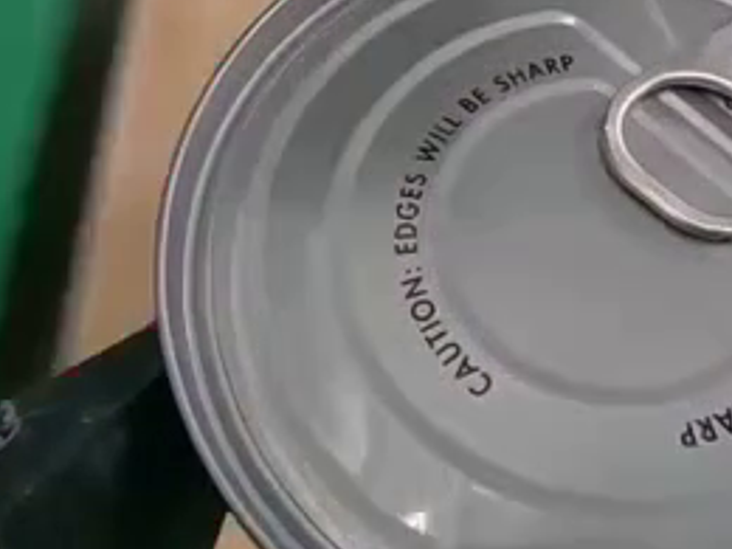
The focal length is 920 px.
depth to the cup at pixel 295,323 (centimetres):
no cup in view
